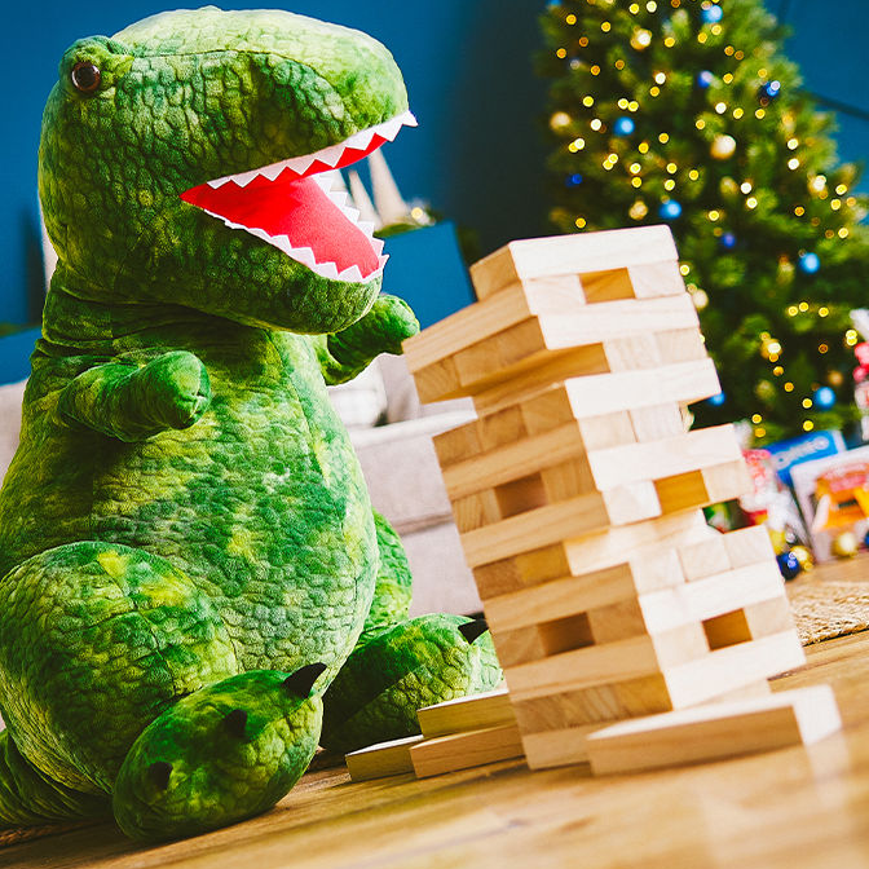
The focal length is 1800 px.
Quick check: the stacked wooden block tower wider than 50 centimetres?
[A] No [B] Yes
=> A
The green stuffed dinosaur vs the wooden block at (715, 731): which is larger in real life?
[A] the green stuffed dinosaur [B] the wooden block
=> A
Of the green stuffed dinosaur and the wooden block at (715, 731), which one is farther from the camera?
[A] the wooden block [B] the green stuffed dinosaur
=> B
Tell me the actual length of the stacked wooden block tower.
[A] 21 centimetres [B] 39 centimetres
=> B
